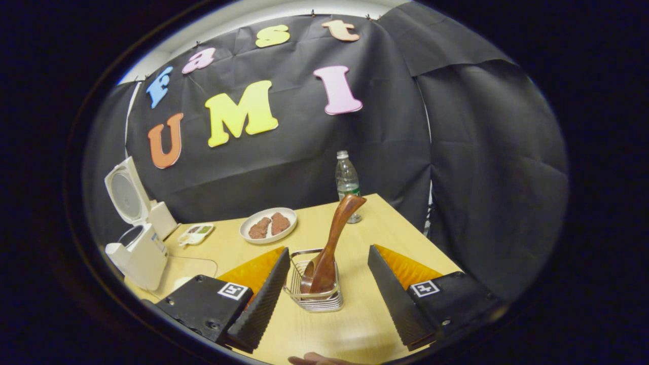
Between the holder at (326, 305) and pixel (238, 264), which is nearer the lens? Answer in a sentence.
In this photo, of pixel (238, 264) and the holder at (326, 305), the one closer to the camera is the holder at (326, 305).
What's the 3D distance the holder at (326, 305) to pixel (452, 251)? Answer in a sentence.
The distance from the holder at (326, 305) to pixel (452, 251) is 921 mm.
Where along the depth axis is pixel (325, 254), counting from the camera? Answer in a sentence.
Pixel (325, 254) is at a depth of 202 mm.
